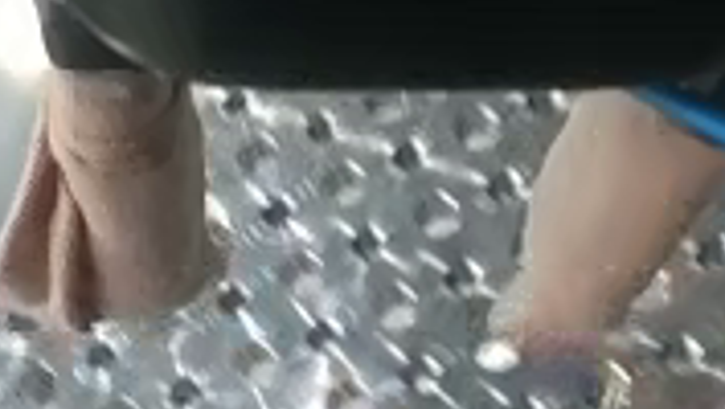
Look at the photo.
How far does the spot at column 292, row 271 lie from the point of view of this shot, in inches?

9.5

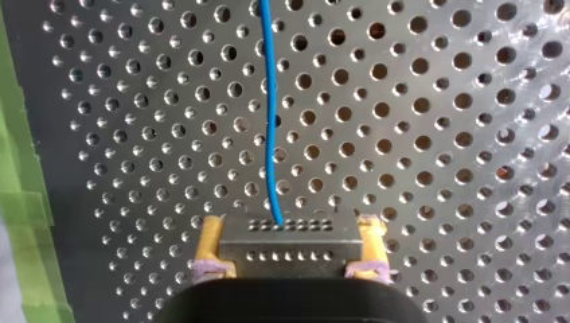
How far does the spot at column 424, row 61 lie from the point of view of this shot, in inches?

8.2

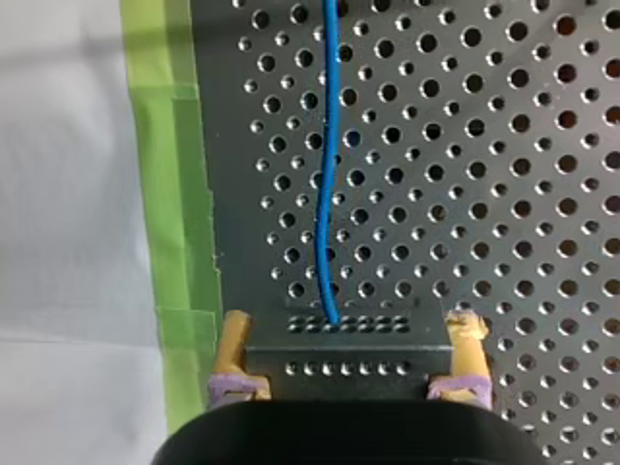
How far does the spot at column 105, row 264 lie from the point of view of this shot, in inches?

14.2

